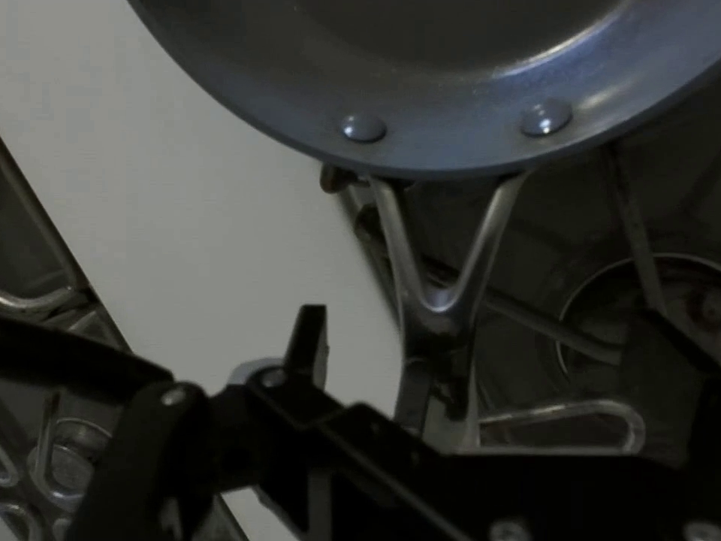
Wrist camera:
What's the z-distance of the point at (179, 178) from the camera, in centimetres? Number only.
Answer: 28.1
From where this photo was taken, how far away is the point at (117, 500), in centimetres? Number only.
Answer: 8.0
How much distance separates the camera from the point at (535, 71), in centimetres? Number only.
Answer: 18.6
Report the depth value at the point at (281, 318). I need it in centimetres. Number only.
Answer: 29.8
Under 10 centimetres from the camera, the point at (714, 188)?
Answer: no
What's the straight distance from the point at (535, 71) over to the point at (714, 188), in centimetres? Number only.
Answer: 10.0
